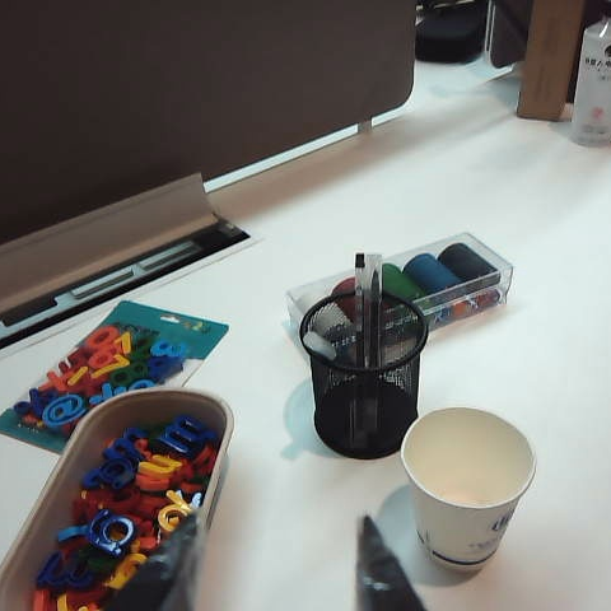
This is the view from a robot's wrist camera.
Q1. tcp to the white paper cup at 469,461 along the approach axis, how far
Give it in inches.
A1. 8.6 inches

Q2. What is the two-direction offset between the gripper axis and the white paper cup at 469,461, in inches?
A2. right by 3.8 inches / down by 7.6 inches

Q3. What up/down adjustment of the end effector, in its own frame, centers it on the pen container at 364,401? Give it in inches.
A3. down by 6.8 inches

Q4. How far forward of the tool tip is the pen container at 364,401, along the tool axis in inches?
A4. 10.0 inches

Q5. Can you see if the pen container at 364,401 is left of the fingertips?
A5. no

